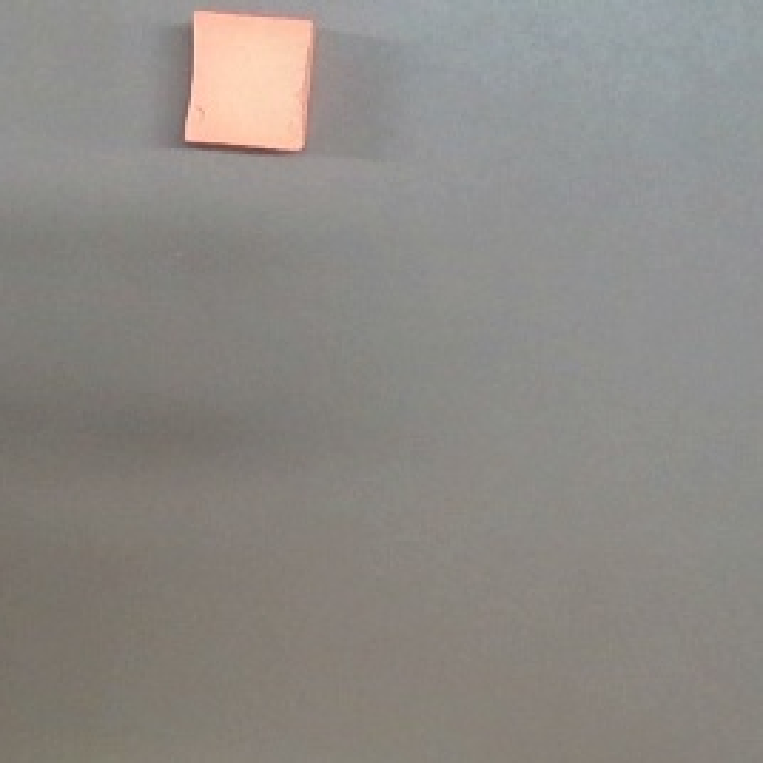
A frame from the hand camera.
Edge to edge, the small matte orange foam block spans 2.3 inches.
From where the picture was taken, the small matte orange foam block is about 21.5 inches away.
